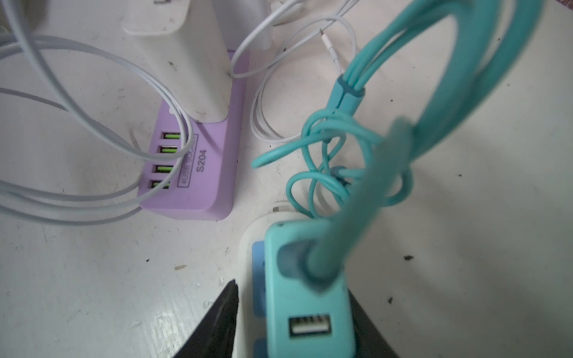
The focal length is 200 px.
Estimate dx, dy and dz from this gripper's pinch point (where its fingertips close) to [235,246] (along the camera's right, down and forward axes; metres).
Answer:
(-0.034, -0.006, 0.043)

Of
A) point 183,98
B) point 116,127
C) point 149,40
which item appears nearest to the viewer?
point 149,40

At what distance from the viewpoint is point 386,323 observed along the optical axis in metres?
0.121

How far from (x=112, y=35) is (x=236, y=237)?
0.775ft

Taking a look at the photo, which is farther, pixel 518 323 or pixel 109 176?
pixel 109 176

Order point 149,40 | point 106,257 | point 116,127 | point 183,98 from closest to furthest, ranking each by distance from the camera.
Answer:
point 149,40
point 183,98
point 106,257
point 116,127

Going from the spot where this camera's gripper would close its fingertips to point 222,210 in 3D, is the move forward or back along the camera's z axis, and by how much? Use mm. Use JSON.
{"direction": "forward", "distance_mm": 37}

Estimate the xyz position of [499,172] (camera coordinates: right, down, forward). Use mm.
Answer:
(159, -3, 148)

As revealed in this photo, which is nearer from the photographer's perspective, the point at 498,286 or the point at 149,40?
the point at 149,40

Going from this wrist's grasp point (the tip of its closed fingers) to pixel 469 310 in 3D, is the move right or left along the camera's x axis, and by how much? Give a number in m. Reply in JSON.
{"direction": "right", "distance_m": 0.112}

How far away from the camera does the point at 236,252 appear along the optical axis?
136mm

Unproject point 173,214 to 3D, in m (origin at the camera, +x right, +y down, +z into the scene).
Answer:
(-0.070, 0.022, 0.126)

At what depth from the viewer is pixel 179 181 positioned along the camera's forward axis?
12.1cm

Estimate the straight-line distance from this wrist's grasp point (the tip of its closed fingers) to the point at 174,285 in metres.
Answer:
0.083

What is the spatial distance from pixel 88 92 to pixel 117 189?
0.101 m

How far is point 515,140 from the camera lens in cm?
15.6

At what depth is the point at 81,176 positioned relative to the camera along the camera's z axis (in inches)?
6.20

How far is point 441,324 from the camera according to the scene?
0.394ft

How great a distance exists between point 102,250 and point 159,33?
0.141 meters

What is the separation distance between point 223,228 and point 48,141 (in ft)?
0.557

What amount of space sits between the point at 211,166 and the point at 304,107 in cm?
9.2

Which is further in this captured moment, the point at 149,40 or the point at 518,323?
the point at 518,323

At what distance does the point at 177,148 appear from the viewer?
12.9 centimetres

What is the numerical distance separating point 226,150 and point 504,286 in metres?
0.194

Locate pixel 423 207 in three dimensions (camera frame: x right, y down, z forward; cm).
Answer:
(9.8, 2.0, 14.2)

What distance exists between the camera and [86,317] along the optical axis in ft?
0.417

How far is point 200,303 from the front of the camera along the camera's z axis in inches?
5.02
